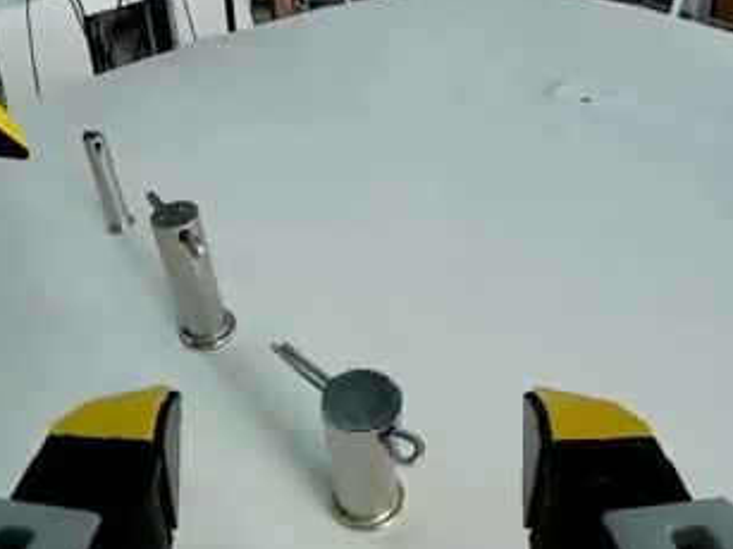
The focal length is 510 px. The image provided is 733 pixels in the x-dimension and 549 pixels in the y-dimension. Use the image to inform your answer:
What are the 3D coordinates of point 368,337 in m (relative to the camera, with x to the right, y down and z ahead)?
(0.001, 0.028, 0.220)

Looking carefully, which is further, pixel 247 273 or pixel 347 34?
pixel 347 34

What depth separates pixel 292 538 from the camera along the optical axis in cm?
15.2

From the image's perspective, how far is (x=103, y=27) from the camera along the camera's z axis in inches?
75.19

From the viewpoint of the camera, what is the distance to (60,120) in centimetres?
41.9

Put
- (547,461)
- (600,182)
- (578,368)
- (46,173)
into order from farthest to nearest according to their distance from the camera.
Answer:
(46,173)
(600,182)
(578,368)
(547,461)

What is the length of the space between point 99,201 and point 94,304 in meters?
0.106

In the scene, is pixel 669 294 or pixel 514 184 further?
pixel 514 184

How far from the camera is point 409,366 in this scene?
0.208 metres

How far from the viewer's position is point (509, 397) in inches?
7.61

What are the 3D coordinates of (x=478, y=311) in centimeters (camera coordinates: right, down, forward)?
(5.1, 1.8, 22.9)

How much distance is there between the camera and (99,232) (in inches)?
10.98

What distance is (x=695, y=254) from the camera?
247 millimetres

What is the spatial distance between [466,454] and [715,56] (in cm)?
68.2

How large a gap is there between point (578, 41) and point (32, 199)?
632 mm

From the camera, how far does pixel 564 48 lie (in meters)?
0.535

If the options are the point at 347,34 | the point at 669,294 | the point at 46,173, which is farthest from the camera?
the point at 347,34

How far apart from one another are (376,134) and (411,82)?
0.386ft

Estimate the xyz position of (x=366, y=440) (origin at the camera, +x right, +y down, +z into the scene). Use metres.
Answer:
(0.001, 0.042, 0.122)

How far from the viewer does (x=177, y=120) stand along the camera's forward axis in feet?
1.316

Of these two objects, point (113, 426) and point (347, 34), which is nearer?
point (113, 426)

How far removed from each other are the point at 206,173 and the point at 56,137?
193 mm

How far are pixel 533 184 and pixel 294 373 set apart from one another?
7.67 inches
